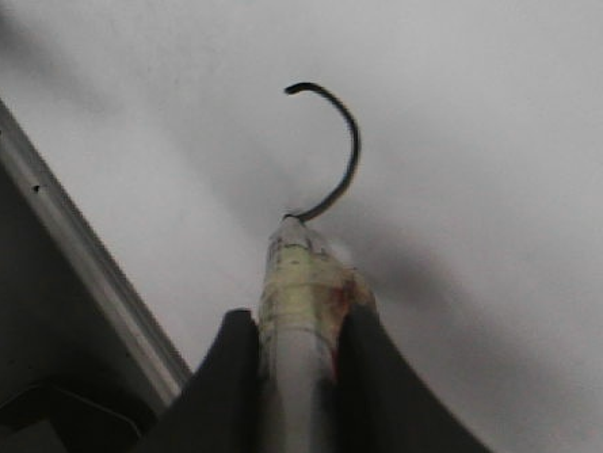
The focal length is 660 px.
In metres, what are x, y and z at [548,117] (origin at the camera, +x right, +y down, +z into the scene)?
(0.062, -0.027, 0.165)

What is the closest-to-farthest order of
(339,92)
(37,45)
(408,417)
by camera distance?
(408,417), (339,92), (37,45)

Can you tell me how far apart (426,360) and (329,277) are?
75 mm

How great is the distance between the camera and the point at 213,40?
0.712 feet

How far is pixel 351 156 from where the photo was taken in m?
0.20

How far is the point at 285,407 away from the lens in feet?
0.30

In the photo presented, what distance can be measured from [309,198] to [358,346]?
0.12 m

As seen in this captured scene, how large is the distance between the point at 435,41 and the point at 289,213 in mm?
72

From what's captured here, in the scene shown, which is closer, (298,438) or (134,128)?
(298,438)

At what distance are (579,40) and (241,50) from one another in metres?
0.10

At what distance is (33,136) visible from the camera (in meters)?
0.28

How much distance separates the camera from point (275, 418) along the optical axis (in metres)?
0.09

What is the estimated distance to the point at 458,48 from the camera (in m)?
0.17

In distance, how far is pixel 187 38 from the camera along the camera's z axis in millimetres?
223

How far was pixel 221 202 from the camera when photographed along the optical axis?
230 millimetres

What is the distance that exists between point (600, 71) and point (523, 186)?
0.111 ft

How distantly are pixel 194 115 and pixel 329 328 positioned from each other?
0.448 ft

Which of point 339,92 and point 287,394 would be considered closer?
point 287,394

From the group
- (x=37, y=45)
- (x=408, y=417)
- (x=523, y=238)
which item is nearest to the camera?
(x=408, y=417)

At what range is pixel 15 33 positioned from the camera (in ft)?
0.91

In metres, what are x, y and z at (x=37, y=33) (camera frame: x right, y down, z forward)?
(-0.108, -0.079, 0.268)

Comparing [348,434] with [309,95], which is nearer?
[348,434]

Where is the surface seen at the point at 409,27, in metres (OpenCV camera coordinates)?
(0.030, -0.055, 0.180)
